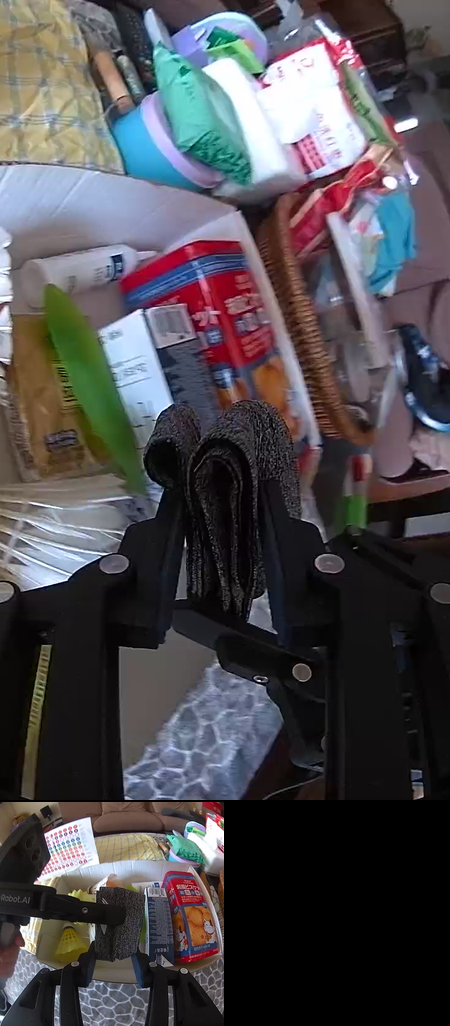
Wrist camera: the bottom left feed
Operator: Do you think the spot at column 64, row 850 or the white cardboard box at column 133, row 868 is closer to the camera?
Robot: white cardboard box at column 133, row 868
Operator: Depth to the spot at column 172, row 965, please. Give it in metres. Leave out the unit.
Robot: 0.114
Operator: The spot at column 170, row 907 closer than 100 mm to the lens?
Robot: No.
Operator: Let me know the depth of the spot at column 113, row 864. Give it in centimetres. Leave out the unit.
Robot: 21.1
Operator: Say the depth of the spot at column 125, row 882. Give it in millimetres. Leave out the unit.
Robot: 239
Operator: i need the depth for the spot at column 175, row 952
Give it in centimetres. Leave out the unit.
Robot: 13.6
